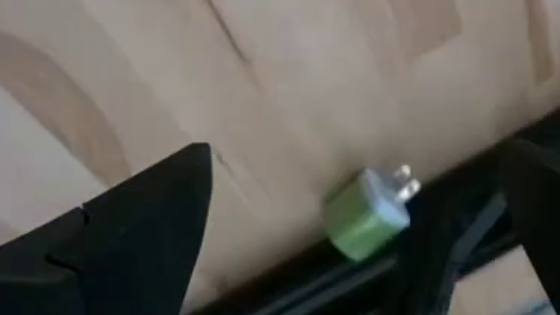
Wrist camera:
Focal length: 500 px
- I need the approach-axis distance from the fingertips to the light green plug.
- To be level with the light green plug, the gripper must still advance 0.111m.
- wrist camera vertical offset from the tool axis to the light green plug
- Measured in the wrist cam image, the light green plug's vertical distance from the end effector's aim line is 0.087m down.
